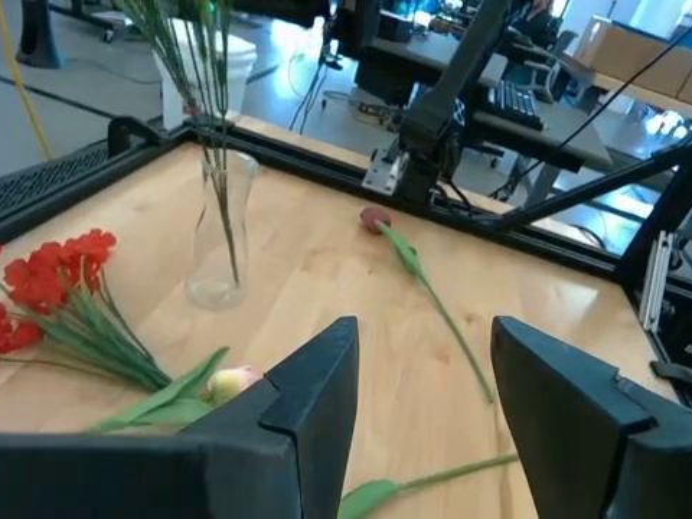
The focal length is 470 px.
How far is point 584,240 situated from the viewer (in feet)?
2.705

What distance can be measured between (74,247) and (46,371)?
109 millimetres

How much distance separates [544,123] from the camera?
1229 millimetres

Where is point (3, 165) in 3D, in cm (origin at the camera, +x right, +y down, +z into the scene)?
(-151.5, -41.9, 218.3)

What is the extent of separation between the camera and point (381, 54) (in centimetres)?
116.7

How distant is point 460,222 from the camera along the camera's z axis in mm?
723

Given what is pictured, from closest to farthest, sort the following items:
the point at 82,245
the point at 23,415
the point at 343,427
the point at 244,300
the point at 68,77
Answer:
the point at 343,427 < the point at 23,415 < the point at 82,245 < the point at 244,300 < the point at 68,77

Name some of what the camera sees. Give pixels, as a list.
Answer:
- clear glass vase (222, 231)

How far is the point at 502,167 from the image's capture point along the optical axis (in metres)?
3.416

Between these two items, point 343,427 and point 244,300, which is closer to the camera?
point 343,427

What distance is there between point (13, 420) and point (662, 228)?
2.627 ft

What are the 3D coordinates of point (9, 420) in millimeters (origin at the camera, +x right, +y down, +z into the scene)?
(-224, 108, 326)

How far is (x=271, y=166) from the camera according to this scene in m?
0.748

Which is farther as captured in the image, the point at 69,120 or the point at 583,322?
the point at 69,120

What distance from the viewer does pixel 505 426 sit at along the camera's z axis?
0.420 m

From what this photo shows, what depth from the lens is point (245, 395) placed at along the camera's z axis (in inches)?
2.74

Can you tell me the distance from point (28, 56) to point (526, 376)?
13.016ft

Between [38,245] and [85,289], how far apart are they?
0.376 ft
